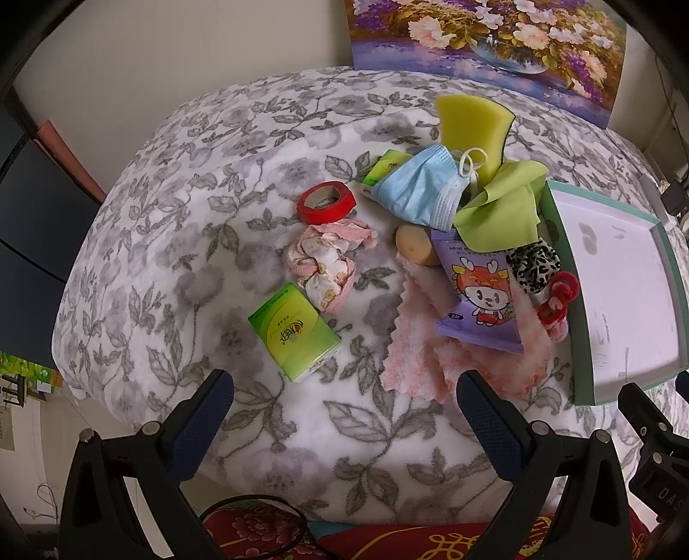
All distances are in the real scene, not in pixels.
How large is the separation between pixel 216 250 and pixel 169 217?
122mm

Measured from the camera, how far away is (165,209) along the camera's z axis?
299 mm

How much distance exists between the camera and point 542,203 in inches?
8.48

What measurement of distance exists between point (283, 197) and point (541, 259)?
0.258m

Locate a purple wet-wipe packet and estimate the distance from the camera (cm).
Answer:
[478,297], 14.7 cm

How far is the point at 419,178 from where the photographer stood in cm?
19.1

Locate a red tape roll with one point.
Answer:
[326,203]

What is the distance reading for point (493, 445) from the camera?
70 millimetres

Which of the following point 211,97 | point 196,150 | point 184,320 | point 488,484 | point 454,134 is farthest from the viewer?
point 211,97

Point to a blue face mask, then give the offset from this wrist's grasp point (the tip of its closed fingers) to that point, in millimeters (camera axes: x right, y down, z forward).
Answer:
[420,190], offset (61, -118, 60)

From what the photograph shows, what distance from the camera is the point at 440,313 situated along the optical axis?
7.54 inches

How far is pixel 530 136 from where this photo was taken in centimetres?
26.8

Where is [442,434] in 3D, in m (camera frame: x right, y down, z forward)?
(0.075, 0.104, 0.169)

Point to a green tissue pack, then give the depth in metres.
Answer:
(295, 334), 0.188 metres

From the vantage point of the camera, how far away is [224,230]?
0.871ft

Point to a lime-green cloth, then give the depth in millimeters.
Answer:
[500, 207], 177 millimeters

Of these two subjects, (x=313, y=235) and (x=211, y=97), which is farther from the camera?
(x=211, y=97)

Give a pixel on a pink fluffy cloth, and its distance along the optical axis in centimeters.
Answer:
[426, 353], 18.7 centimeters

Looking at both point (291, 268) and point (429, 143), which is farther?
point (429, 143)

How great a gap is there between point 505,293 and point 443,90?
0.398m

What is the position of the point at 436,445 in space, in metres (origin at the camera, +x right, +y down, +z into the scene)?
(0.070, 0.112, 0.166)

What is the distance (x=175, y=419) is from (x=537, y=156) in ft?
1.438

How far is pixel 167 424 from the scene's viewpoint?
0.208 ft
